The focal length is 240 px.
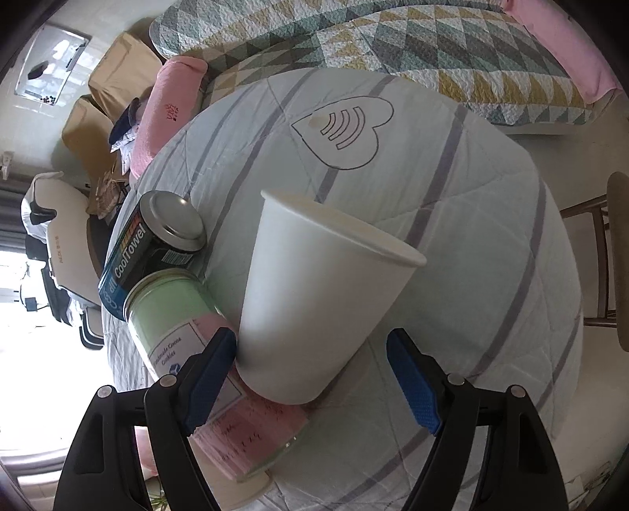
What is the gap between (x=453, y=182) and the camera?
0.370 feet

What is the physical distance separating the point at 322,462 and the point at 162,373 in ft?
0.404

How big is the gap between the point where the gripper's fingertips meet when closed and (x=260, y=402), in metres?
0.046

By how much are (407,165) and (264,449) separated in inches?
6.63

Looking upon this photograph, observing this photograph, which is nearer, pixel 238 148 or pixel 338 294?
pixel 338 294

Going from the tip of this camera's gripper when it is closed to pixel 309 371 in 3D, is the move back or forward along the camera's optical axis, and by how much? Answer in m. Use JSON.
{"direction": "back", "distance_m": 0.034}

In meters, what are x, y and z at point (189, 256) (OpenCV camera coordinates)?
(-0.088, -0.009, 0.162)

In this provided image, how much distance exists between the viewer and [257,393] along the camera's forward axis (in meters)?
0.106

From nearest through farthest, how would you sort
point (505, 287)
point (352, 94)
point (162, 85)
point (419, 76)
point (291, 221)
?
1. point (291, 221)
2. point (505, 287)
3. point (352, 94)
4. point (419, 76)
5. point (162, 85)

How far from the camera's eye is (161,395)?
0.211 feet

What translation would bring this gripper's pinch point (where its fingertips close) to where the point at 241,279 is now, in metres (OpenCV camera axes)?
(-0.048, -0.029, 0.035)

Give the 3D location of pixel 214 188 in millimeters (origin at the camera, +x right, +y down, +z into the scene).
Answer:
(-80, -68, 183)

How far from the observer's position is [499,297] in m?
0.100

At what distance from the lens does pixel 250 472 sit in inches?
3.35

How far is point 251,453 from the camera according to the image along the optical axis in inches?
3.48

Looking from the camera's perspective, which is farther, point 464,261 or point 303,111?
point 303,111

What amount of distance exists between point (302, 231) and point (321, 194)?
3.22 inches

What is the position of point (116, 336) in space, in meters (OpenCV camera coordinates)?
(-0.272, 0.095, 0.252)

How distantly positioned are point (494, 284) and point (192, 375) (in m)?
0.148

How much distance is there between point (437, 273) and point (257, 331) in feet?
0.307

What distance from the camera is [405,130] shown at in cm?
12.4

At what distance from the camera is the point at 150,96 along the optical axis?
61.4 centimetres

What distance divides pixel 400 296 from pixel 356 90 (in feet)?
0.482

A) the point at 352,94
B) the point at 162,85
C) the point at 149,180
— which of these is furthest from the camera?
the point at 162,85

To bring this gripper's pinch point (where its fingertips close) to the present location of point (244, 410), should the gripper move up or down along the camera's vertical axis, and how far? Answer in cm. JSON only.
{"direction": "down", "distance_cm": 3.2}

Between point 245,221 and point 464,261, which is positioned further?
point 245,221

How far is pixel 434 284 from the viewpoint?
0.116 metres
